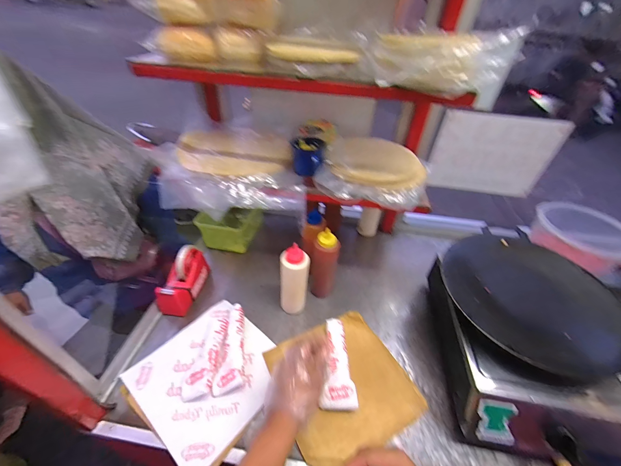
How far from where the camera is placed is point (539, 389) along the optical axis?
44.9 centimetres

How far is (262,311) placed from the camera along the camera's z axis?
0.66 m

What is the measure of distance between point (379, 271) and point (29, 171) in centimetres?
78.0

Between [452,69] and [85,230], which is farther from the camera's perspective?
[85,230]

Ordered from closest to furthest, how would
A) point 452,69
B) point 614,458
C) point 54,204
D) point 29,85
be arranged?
point 452,69, point 614,458, point 29,85, point 54,204

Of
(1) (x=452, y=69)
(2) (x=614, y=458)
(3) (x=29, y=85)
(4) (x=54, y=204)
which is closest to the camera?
(1) (x=452, y=69)

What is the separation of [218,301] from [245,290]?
2.89 inches

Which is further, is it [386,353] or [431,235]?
[431,235]

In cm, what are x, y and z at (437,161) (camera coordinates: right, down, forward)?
(38.0, -21.4, 79.3)

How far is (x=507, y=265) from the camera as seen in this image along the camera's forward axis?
0.61 metres

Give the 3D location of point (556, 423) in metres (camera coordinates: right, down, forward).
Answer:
(0.411, 0.318, 0.445)

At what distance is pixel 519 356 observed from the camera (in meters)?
0.45

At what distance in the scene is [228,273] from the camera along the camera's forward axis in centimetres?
80.6

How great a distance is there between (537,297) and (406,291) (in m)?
0.28

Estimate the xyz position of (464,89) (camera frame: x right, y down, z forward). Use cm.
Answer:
(21.8, -20.3, 37.7)

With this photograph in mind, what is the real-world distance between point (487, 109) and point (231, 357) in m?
0.83

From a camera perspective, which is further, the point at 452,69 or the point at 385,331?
the point at 385,331

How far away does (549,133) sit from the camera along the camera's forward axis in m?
0.66

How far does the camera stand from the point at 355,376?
552mm

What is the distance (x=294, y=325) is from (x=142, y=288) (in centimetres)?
44.3

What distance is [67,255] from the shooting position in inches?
33.77

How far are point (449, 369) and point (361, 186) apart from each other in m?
0.42

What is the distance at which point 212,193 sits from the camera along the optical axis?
552mm
